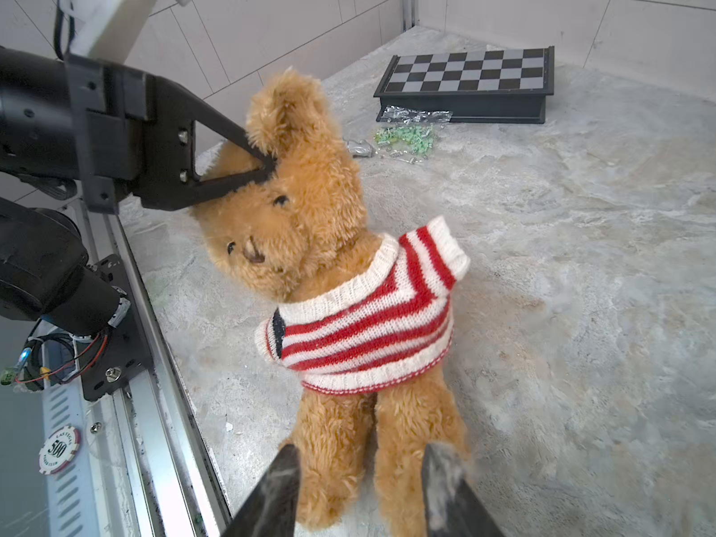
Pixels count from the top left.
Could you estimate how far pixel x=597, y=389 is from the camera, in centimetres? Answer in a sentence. Seen from the camera, pixel x=597, y=389 lies at a depth of 24.3 centimetres.
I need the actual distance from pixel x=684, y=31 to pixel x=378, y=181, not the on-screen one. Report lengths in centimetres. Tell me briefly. Straight-line distance, pixel x=684, y=31 to pixel x=378, y=181: 43.9 centimetres.
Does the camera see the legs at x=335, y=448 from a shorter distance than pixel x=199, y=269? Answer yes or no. Yes
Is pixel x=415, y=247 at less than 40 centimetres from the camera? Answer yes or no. Yes
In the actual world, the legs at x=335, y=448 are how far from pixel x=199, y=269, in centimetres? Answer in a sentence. A straight line from the legs at x=335, y=448 to pixel x=199, y=269 would be 30.2 centimetres long.
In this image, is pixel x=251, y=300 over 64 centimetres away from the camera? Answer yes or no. No
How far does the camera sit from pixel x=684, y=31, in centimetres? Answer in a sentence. Pixel x=684, y=31 sits 42.6 centimetres from the camera.
